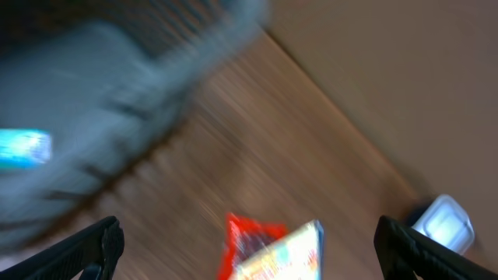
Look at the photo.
- How far is the shiny red snack packet near (251, 234) from the end of the gripper fingers?
A) 36.8 cm
B) 17.7 cm
- A) 36.8 cm
- Is the tool tip left of the small teal pack near (25, 143)?
A) Yes
B) No
- B) No
- If the gripper moves 10 cm in the direction it points, is it still short of the small teal pack near (25, 143), or not?
A) Yes
B) No
- A) Yes
